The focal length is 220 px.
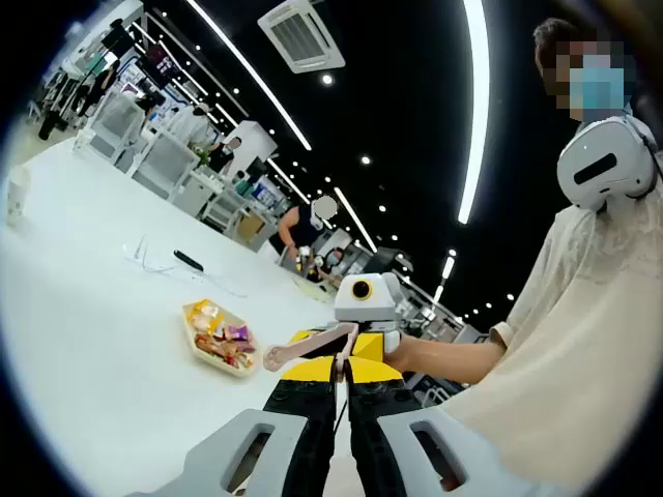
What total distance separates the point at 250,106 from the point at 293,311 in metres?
5.688

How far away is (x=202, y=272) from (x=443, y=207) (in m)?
3.780

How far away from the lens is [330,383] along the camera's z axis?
77 mm

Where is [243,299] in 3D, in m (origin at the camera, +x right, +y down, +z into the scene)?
(-0.326, 0.158, 0.715)

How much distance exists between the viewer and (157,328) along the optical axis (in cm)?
29.1

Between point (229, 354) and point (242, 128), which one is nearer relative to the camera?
point (229, 354)

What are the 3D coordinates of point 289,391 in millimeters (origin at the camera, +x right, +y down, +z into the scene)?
(-17, 50, 68)

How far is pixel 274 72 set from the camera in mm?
2732

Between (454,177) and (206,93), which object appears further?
(206,93)

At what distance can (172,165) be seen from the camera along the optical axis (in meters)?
1.227

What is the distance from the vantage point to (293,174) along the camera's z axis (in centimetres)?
598.8

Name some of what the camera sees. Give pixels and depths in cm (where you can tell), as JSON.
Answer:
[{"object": "container", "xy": [220, 335], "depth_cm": 40.3}, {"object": "white counter", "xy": [93, 342]}, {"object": "person", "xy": [580, 342]}, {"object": "thin cable", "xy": [154, 270]}]

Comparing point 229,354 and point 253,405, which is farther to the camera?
point 229,354

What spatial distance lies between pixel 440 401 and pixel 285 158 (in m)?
6.640

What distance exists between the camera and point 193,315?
0.389 m

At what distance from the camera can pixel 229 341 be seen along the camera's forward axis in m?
0.424

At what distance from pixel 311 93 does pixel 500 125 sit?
2.888 m

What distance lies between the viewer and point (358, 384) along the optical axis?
7.9cm
